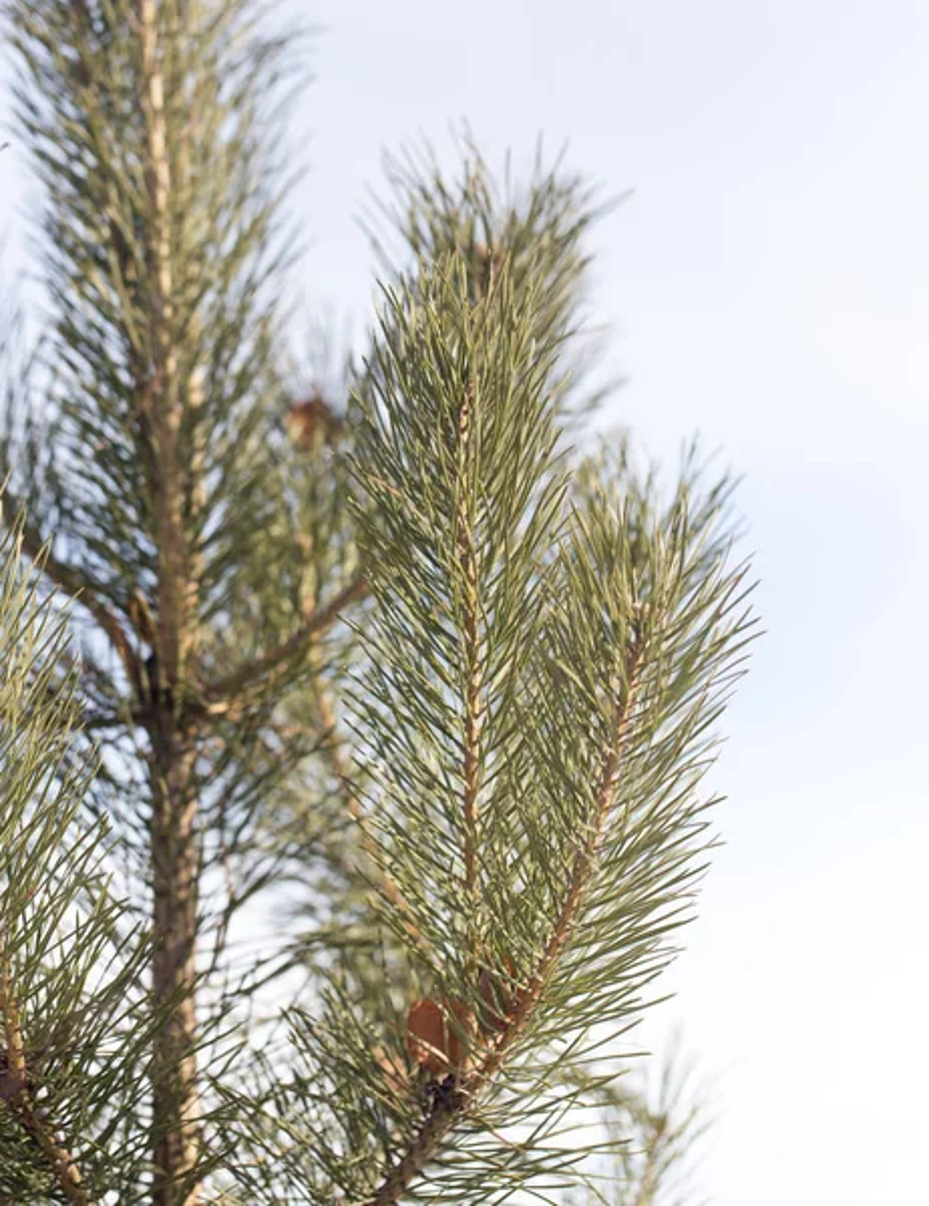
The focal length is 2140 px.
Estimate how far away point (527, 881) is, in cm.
102.4
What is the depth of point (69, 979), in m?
1.021
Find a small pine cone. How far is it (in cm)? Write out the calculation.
Position in the image: (439, 1034)
Edge pixels: (437, 1074), (441, 1001)
Apparent size = √((441 - 437)² + (1074 - 1001)²) = 73 px
Actual size ≈ 3.6 cm
Depth = focal length · actual size / apparent size = 2140 · 3.6 / 73 = 105.5 cm
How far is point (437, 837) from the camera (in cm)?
105.1
